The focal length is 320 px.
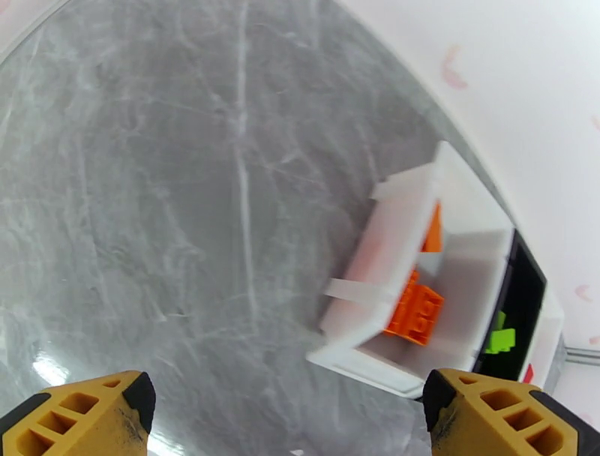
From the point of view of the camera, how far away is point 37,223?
0.547ft

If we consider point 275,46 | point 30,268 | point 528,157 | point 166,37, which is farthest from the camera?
point 528,157

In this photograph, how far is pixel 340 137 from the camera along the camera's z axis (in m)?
0.26

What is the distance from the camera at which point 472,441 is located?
0.06 metres

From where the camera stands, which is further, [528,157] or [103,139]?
[528,157]

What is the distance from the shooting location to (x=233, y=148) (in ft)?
0.74

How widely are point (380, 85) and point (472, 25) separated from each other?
0.13m

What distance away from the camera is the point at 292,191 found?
240 mm

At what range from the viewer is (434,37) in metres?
0.26

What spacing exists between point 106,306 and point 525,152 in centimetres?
47.1

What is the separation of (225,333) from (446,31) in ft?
1.20

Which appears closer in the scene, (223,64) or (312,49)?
(223,64)

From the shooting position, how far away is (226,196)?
22.2 cm

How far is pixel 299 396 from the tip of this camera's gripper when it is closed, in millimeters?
166

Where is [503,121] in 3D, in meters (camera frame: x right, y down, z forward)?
(0.259, -0.143, 0.292)

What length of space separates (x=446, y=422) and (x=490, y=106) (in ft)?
1.18

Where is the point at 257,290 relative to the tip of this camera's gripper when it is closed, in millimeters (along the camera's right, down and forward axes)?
(-27, -10, 137)

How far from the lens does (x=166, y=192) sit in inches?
8.09

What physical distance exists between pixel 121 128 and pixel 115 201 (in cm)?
5.5

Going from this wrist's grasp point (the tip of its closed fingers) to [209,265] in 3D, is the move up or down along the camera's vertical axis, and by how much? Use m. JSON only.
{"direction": "up", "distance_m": 0.029}

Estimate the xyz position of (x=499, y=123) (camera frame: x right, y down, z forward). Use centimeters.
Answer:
(25.7, -14.1, 29.8)

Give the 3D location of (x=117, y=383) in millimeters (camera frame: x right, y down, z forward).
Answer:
(-52, 44, 75)

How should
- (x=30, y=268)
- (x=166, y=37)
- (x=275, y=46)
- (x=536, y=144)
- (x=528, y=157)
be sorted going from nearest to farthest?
(x=30, y=268) → (x=166, y=37) → (x=275, y=46) → (x=536, y=144) → (x=528, y=157)

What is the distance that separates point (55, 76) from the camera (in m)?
0.17

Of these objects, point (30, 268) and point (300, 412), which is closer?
point (30, 268)

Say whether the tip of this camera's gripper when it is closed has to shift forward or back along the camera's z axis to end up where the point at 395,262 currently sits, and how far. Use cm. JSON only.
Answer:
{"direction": "forward", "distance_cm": 9.6}

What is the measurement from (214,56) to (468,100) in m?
0.29
